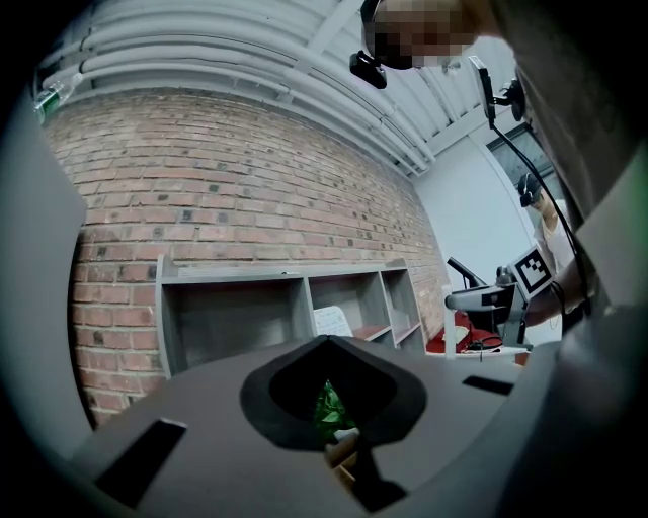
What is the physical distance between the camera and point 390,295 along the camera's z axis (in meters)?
0.771

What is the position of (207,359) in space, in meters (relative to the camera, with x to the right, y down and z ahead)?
(-0.297, 0.253, 0.288)

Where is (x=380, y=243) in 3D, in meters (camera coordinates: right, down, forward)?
(0.333, -0.099, 0.885)

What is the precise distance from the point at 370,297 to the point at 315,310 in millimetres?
241

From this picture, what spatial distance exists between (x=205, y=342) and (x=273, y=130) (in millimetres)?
1043

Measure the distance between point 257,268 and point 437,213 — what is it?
2.269m

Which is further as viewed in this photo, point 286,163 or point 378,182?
point 378,182

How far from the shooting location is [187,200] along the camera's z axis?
377 millimetres

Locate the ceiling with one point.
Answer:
(254, 50)

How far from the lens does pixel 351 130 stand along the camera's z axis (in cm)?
120.4

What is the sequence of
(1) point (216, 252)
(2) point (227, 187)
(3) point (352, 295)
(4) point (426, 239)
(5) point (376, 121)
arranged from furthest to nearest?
(4) point (426, 239) → (5) point (376, 121) → (3) point (352, 295) → (2) point (227, 187) → (1) point (216, 252)

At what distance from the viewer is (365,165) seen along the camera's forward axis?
1174 millimetres

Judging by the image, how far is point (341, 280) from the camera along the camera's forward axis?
1.997ft

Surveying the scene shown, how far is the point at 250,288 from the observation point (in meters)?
0.405

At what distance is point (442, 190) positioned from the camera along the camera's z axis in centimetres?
167.9

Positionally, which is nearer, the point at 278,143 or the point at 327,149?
the point at 278,143

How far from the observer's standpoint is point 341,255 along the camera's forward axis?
26.49 inches

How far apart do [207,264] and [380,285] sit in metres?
0.573
